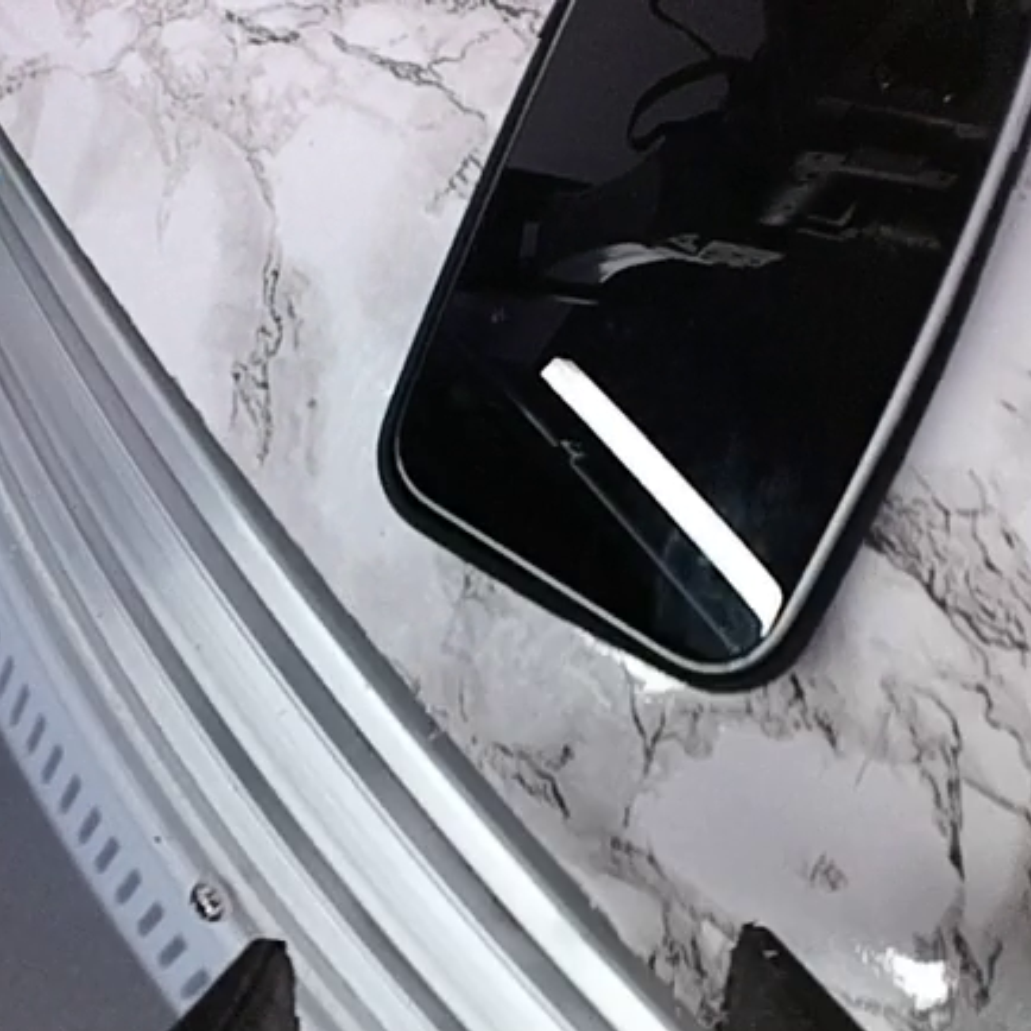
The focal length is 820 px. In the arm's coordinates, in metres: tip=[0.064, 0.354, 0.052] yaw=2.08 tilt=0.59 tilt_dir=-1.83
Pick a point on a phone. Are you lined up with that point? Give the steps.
Phone: at (709, 279)
Going straight down, the gripper lands at: (620, 858)
Gap right in the image ≈ 0.017 m
Gap up in the image ≈ 0.090 m
Image right, in the arm's axes = (cos(yaw), sin(yaw)) = (cos(2.08), sin(2.08)) = (-0.487, 0.873)
Image up, in the arm's axes = (-sin(yaw), cos(yaw)) = (-0.873, -0.487)
Move = gap right × image right + gap up × image up = 0.017 × (-0.487, 0.873) + 0.090 × (-0.873, -0.487) = (-0.087, -0.029) m
New position = tip + move = (0.064, 0.354) + (-0.087, -0.029) = (-0.023, 0.325) m
Length of the move = √((-0.087)² + (-0.029)²) = 0.092 m
Lined up (within 0.02 m)? 0.092 ≥ 0.02, so no
